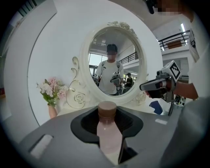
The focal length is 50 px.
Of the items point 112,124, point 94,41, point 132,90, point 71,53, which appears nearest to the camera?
point 112,124

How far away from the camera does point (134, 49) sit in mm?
397

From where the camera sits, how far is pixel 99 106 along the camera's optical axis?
0.08 meters

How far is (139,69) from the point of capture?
0.41m

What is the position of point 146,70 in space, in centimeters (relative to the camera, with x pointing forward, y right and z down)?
(38.8, 38.9, -12.1)

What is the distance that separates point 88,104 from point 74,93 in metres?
0.10

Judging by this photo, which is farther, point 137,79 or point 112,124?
point 137,79

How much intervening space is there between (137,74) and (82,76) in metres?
0.45

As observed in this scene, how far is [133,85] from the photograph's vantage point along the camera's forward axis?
0.41 meters

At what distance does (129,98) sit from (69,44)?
0.56m

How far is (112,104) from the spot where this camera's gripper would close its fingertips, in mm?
29

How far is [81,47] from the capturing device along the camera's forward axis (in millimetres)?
238

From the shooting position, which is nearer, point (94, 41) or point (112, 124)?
point (112, 124)

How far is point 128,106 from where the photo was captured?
1.199ft

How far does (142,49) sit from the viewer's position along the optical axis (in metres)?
0.35

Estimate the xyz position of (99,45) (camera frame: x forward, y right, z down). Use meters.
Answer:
(0.309, -0.040, -0.278)

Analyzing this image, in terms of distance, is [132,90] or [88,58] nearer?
[88,58]

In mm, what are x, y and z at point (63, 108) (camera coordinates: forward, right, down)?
(242, -274, 165)

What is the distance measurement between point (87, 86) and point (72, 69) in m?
0.13

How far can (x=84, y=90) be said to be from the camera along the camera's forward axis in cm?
27.0

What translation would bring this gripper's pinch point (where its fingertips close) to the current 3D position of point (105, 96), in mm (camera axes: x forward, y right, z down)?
(187, -8, 24)

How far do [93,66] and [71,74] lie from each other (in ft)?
0.47

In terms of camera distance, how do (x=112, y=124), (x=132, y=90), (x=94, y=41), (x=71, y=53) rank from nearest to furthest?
1. (x=112, y=124)
2. (x=71, y=53)
3. (x=94, y=41)
4. (x=132, y=90)

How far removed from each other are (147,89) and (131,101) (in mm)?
251

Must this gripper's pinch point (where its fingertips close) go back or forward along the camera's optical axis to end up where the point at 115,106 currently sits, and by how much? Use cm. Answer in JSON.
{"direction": "back", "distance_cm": 2.7}

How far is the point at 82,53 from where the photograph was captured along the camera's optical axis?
0.24 meters

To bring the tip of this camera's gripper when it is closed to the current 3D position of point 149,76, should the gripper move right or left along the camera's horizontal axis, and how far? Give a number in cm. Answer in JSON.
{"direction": "right", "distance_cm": 45.3}
